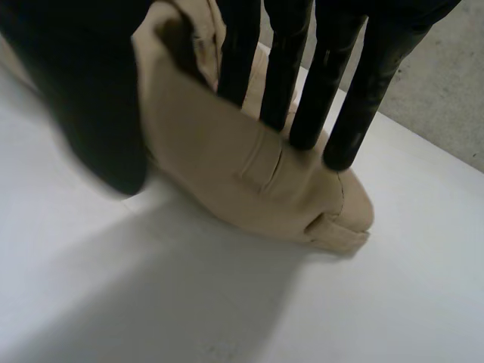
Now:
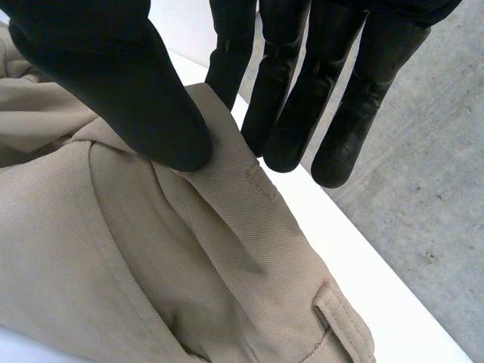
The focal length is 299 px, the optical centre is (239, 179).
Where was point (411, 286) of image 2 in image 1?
[386, 111]
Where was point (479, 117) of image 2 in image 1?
out of view
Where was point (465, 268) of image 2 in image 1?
[435, 68]
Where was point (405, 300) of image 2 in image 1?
[383, 125]
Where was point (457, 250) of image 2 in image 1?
[424, 52]
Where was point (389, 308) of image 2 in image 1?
[368, 136]
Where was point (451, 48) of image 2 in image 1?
out of view
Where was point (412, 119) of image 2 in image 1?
out of view
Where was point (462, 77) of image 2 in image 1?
out of view
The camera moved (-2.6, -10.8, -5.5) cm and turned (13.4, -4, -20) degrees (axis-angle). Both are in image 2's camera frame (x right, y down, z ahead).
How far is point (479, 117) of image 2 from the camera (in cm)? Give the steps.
Same point in image 1: out of view, so can't triangulate
Estimated depth ≈ 54.9 cm
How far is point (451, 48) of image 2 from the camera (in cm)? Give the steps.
Same point in image 1: out of view, so can't triangulate
Estimated depth ≈ 58.2 cm
